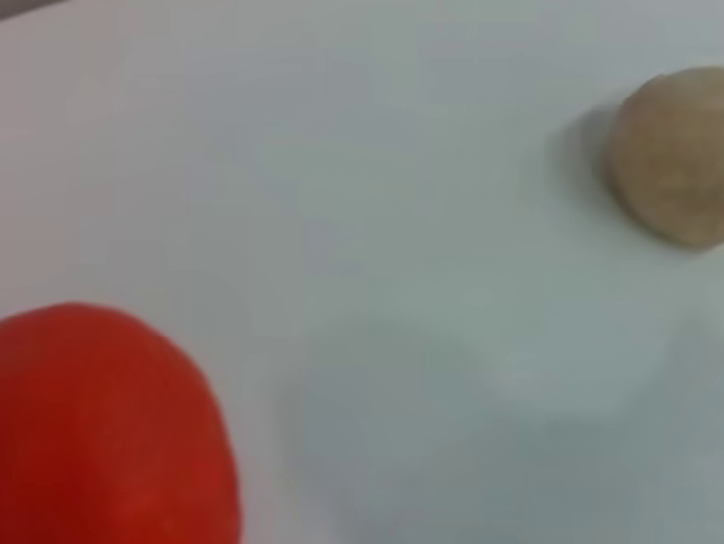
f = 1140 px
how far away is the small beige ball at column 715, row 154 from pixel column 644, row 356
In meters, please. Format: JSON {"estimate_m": 0.064}
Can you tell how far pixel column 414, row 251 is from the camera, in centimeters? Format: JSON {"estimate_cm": 33.7}
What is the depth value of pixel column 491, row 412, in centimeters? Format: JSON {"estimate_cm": 31.8}
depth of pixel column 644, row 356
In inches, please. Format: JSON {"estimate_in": 13.5}
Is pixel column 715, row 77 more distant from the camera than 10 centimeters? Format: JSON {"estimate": true}
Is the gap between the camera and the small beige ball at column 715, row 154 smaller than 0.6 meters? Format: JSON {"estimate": true}
